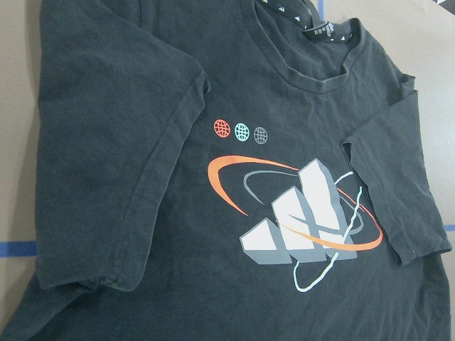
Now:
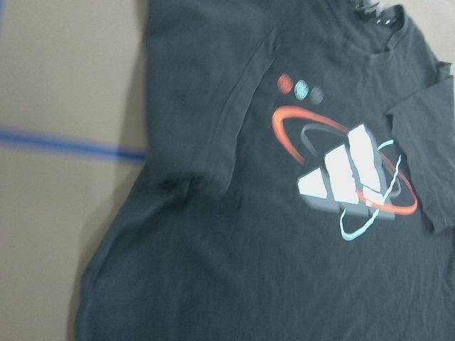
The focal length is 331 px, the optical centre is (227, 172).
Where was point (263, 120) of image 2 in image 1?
[196, 174]
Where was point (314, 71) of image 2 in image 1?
[256, 109]
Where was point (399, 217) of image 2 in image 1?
[362, 254]
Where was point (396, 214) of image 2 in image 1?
[358, 252]
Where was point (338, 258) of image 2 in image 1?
[293, 316]
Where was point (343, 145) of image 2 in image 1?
[293, 189]
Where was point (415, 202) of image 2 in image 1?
[380, 235]
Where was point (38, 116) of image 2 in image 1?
out of view
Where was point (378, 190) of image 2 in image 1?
[337, 229]
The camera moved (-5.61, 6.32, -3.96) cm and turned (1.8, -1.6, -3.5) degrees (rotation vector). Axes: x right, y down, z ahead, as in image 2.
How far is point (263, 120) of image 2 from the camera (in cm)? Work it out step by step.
Same point in image 1: (196, 174)
Lens distortion: small
With the camera's turn undone = (196, 174) rotated by (-1.8, 1.6, 3.5) degrees = (205, 183)
Shift in y = 183 − 120 = 63 px
Pixels from centre = 183 − 172 = 11 px
Depth = (focal length × move down − pixels from centre × move ahead) ÷ shift = (331 × 6.32 − 11 × (-3.96)) ÷ 63 = (2091.92 − (-43.56)) ÷ 63 = 2135.48 ÷ 63 = 33.9 cm
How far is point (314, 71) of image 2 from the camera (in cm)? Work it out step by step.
Same point in image 1: (256, 109)
Lens distortion: small
With the camera's turn undone = (256, 109) rotated by (-1.8, 1.6, 3.5) degrees = (269, 122)
Shift in y = 122 − 71 = 51 px
Pixels from centre = 122 − 172 = -50 px
Depth = (focal length × move down − pixels from centre × move ahead) ÷ shift = (331 × 6.32 − (-50) × (-3.96)) ÷ 51 = (2091.92 − 198) ÷ 51 = 1893.92 ÷ 51 = 37.1 cm
